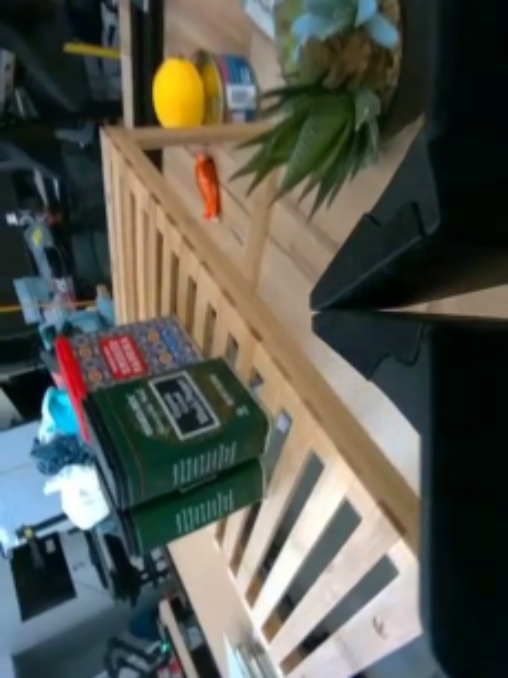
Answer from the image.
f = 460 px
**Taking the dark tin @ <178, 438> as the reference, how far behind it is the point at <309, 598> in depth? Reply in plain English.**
0.035 m, approximately.

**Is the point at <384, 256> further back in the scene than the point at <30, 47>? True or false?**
False.

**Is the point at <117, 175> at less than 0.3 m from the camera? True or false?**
False.

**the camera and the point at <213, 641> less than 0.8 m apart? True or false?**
False.

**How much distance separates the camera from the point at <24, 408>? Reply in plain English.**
It's 4.230 m away.

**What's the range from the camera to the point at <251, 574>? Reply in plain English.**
About 0.331 m from the camera.

